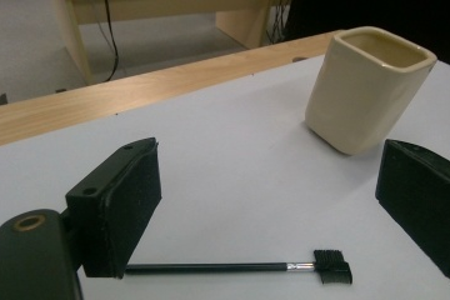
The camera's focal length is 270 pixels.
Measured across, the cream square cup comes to 97 mm.
